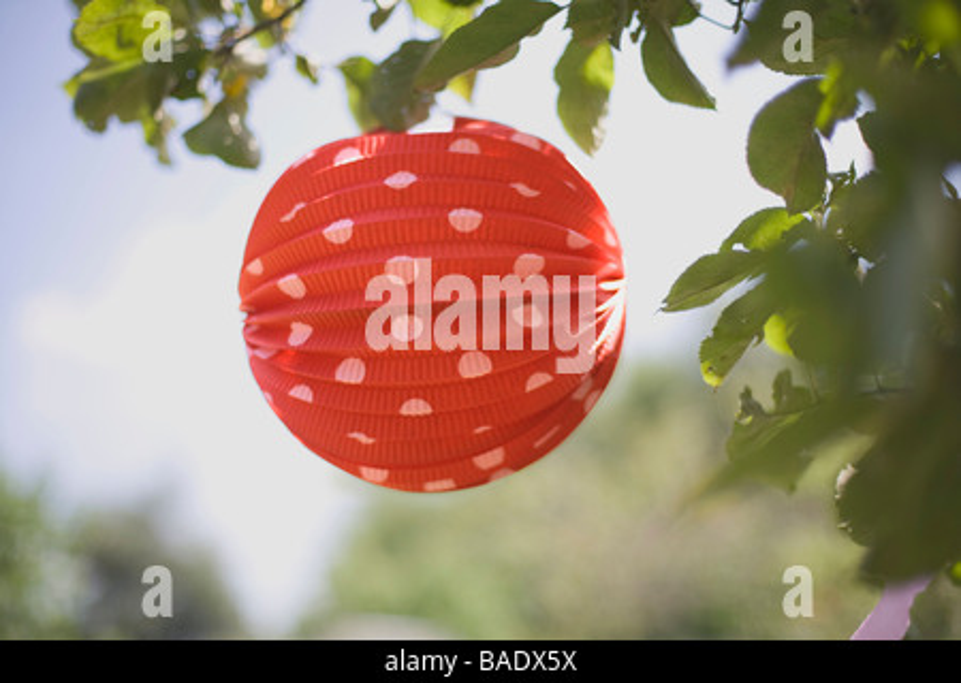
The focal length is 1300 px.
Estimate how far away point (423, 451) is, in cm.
85.0
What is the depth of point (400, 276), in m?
0.80
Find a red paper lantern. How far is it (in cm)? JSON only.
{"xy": [432, 304], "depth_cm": 79.9}
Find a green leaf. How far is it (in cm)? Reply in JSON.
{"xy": [784, 434], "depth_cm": 54.4}
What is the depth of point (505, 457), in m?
0.88
